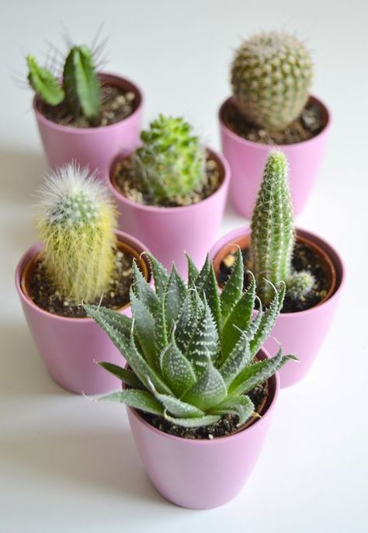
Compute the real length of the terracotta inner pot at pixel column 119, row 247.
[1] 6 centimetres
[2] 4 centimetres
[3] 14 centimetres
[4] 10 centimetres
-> 1
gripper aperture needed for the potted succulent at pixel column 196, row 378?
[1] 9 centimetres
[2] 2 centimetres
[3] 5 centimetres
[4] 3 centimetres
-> 1
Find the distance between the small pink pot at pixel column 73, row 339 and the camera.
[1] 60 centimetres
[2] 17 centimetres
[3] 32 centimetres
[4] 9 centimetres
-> 1
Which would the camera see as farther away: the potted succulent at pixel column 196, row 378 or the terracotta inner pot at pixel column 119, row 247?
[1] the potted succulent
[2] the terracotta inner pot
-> 2
